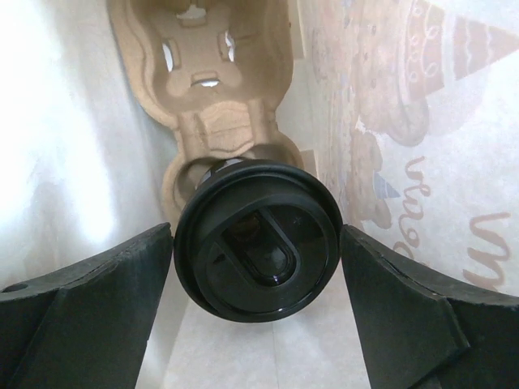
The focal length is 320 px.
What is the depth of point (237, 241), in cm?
14.4
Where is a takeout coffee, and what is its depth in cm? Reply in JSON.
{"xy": [259, 271], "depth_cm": 15.0}
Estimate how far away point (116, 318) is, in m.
0.096
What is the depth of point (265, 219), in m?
0.139
